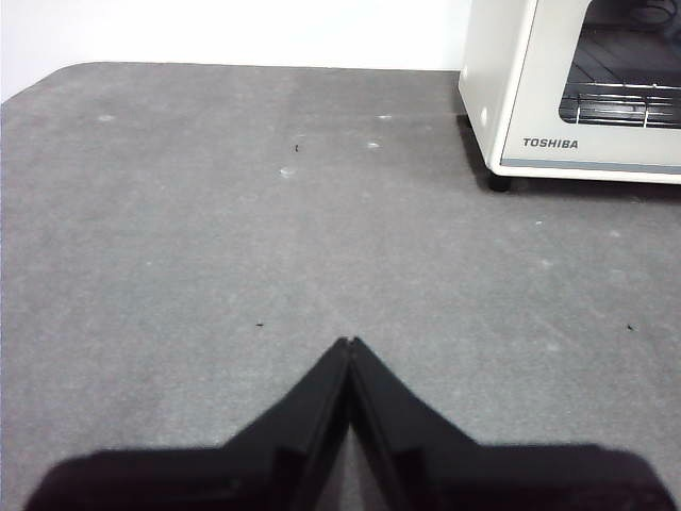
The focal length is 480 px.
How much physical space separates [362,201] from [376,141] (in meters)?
0.119

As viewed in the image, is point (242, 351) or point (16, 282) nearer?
point (242, 351)

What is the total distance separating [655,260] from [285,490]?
35.3 cm

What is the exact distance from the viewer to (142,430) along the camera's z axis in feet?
0.728

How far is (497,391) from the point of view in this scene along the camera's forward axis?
24.5cm

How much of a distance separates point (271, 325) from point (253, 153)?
22.4 cm

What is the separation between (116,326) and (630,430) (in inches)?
10.64

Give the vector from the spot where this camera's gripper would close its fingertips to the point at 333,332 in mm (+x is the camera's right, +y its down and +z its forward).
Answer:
(-9, 14, 151)

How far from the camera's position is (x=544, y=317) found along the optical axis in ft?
0.947

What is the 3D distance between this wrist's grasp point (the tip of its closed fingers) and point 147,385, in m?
0.160

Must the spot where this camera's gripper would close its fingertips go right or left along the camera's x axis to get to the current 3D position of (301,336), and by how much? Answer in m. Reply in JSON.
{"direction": "left", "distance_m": 0.027}

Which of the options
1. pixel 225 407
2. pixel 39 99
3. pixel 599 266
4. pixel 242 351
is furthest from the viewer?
pixel 39 99

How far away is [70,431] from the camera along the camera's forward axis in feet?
0.723

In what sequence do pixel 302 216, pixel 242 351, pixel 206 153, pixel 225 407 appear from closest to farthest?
pixel 225 407 < pixel 242 351 < pixel 302 216 < pixel 206 153

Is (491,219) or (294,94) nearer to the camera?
(491,219)

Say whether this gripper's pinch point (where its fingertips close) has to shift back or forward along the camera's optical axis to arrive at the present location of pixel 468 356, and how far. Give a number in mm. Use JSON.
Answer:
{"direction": "forward", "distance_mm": 140}

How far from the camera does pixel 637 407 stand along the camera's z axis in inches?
9.43

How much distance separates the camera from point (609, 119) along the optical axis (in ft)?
1.148

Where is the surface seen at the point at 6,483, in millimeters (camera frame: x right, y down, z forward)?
(-142, 95, 200)

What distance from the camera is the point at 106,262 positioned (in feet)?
1.040

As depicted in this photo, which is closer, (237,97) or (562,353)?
(562,353)

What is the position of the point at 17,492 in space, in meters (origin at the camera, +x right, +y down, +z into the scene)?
(-0.136, 0.097, 0.197)

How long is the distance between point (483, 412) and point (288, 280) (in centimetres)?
14.1

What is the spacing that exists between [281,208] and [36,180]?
0.205 meters

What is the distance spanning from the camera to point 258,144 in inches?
18.45

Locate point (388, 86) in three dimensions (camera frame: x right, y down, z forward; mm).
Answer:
(51, -215, 614)

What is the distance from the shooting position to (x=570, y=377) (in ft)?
0.831
